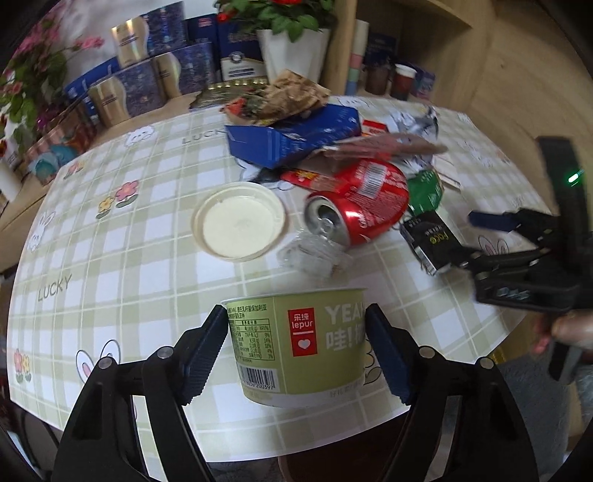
What's the depth of the point at column 249, row 101 in this frame?
a. 16.3 in
b. 9.6 in
Answer: b
Does the point at column 220, row 98 fall at a range of less than 12 in from the camera?
a. No
b. Yes
Answer: a
How far is the point at column 254, row 115 beyond the point at column 478, row 341 as seen from the camera?
a. 7.6 in
b. 0.8 in
c. 3.5 in
d. 1.7 in
Answer: c
